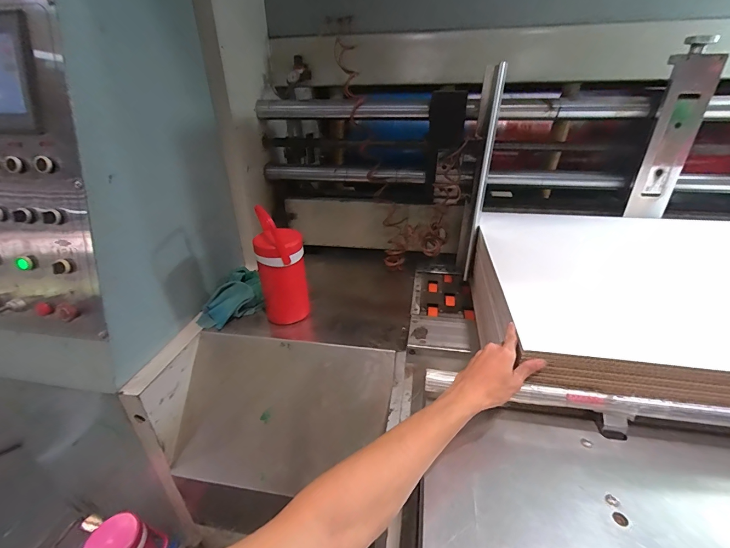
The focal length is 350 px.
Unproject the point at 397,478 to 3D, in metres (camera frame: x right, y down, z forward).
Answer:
(0.031, 0.196, 0.333)

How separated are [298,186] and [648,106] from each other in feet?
3.545

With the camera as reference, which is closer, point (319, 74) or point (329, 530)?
point (329, 530)

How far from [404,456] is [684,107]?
108.8 centimetres

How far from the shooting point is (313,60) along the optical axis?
3.659 ft

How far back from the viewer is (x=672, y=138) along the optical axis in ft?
2.951

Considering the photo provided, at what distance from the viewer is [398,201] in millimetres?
1209

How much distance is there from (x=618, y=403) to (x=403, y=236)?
2.447ft

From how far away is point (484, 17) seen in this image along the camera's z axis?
1186 mm

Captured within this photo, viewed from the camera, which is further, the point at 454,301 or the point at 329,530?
the point at 454,301

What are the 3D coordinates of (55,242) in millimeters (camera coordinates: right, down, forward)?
(-584, -59, 657)

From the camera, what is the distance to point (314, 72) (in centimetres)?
111.9

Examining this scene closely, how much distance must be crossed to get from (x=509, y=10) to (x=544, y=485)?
142.1cm

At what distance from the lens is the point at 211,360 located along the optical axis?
0.877 m

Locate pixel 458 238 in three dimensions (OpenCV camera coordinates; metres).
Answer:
(0.313, -0.120, 1.161)

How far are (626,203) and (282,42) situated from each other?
1156 mm

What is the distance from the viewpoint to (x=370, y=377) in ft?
2.664

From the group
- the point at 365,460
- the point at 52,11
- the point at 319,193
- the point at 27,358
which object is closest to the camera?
the point at 365,460

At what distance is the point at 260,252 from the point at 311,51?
28.12 inches

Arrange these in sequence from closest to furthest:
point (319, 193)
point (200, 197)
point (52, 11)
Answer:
point (52, 11) → point (200, 197) → point (319, 193)

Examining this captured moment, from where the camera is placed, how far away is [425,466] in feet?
1.232

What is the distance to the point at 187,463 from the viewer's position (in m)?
0.810
